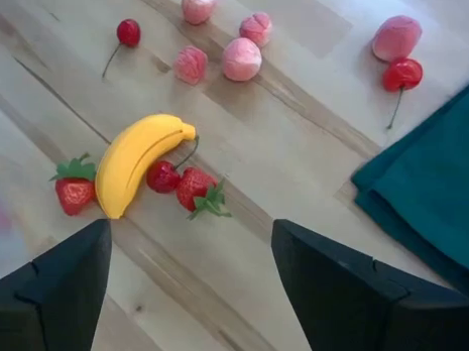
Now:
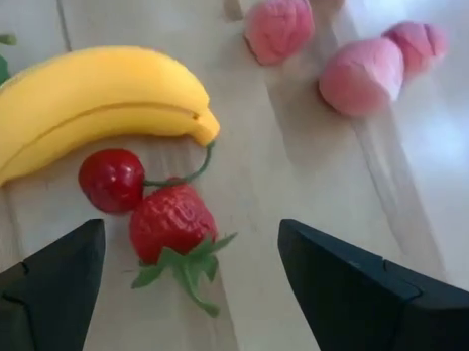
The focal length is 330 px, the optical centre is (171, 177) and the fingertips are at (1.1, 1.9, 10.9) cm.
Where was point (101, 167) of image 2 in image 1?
[154, 176]
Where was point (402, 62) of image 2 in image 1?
[253, 43]
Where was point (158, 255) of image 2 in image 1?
[194, 203]
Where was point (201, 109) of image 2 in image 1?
[181, 126]
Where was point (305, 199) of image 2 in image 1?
[254, 131]
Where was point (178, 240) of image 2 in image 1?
[199, 192]
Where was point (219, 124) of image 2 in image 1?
[193, 126]
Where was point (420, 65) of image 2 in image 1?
[262, 37]
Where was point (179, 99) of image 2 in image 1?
[170, 129]
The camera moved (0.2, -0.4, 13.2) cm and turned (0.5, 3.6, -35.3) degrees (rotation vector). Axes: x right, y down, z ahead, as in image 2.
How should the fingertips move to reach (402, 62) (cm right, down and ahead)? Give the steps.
Same point in image 1: (253, 43)
Lens distortion: small
With the camera's turn undone = (253, 43) rotated by (-0.5, -3.6, 35.3) degrees = (292, 113)
Parallax in x = 292 - 402 = -110 px
Pixels from centre = 292 - 171 = 121 px
Depth = (focal length * move right - pixels from centre * move ahead) / parallax = (330 * 0.2 - 121 * 13.2) / (-110) = (66 - 1597.2) / (-110) = -1531.2 / (-110) = 13.9 cm
Right of the camera ~ 9.9 cm
Down from the camera ~ -4.9 cm
From the fingertips = (right, down, depth) - fingertips = (9.9, -4.9, 13.9) - (1.1, 1.9, 10.9) = (8.8, -6.8, 3.0) cm
Between the fingers? no
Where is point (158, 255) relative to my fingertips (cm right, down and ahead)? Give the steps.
Same point in image 1: (194, 203)
Lens distortion: small
With the camera's turn undone = (194, 203) rotated by (-0.5, -3.6, 35.3) degrees = (154, 208)
Parallax in y = 208 - 255 = -47 px
Pixels from centre = 208 - 177 = 31 px
Depth = (focal length * move down - pixels from centre * move ahead) / parallax = (330 * (-0.4) - 31 * 13.2) / (-47) = (-132 - 409.2) / (-47) = -541.2 / (-47) = 11.5 cm
Right of the camera = (x - centre x) * depth / focal length = (158 - 171) * 11.5 / 330 = -0.5 cm
Down from the camera = (y - centre y) * depth / focal length = (255 - 177) * 11.5 / 330 = 2.7 cm
From the fingertips = (right, down, depth) - fingertips = (-0.5, 2.7, 11.5) - (1.1, 1.9, 10.9) = (-1.6, 0.8, 0.6) cm
Between the fingers? maybe
